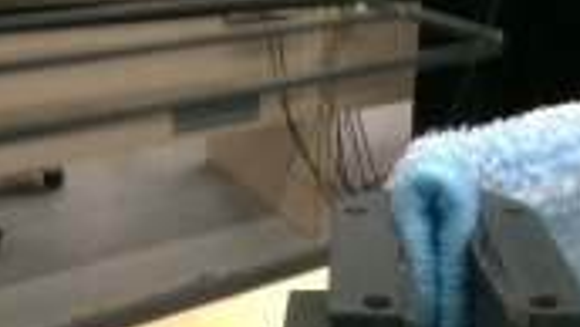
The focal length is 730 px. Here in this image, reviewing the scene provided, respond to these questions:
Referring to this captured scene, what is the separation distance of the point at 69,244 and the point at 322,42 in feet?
2.583

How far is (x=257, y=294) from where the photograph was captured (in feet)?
1.993

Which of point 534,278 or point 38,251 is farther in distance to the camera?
point 38,251

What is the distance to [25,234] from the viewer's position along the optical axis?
1.874 meters

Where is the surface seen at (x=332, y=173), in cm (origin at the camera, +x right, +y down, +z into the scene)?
(11.1, 2.8, 187.4)

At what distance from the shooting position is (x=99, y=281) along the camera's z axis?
169.5 cm

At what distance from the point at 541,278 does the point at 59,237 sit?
1.894m

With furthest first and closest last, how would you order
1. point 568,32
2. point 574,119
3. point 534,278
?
point 568,32 → point 574,119 → point 534,278

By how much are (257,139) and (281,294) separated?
1.457 meters

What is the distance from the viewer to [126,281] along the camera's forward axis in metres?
1.698

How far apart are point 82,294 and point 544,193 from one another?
5.347 feet

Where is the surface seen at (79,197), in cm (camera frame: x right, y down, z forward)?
(-57.6, 9.6, 207.5)

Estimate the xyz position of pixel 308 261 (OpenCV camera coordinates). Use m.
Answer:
(0.049, 0.242, 1.797)

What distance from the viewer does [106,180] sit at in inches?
85.43

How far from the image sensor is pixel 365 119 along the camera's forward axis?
1.896 m

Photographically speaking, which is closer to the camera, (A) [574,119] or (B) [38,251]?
(A) [574,119]

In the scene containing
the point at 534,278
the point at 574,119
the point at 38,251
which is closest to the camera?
the point at 534,278

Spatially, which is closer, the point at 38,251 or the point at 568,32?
the point at 568,32

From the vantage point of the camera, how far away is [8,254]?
5.852ft

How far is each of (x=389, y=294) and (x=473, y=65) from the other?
4.870ft

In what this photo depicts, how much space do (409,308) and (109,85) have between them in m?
1.486

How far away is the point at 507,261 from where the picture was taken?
8.3 cm

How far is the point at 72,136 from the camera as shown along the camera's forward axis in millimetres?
1510
